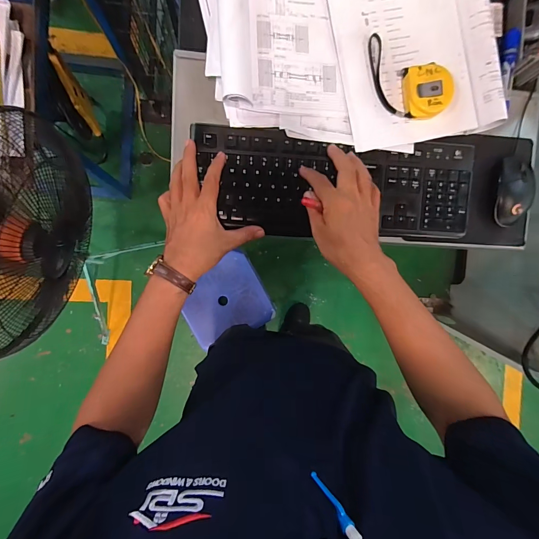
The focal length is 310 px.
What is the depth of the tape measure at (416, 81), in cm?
45.9
